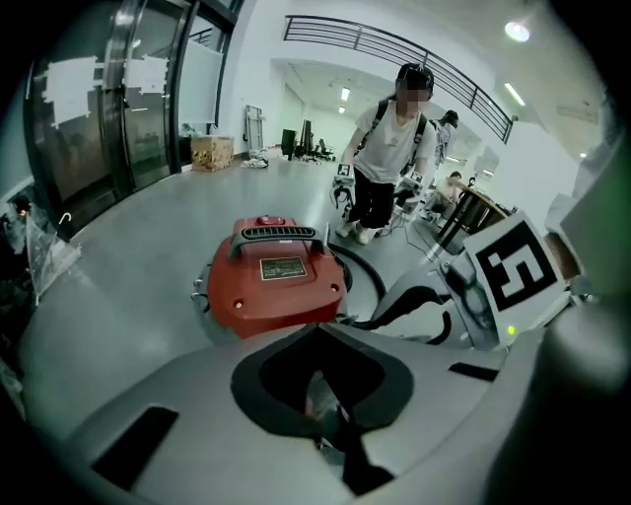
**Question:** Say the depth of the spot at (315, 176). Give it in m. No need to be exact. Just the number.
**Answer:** 2.6

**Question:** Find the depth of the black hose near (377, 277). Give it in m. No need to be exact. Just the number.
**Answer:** 0.9

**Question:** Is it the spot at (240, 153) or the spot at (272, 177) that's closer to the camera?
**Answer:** spot at (272, 177)

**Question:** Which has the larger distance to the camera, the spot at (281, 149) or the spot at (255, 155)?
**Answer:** spot at (281, 149)

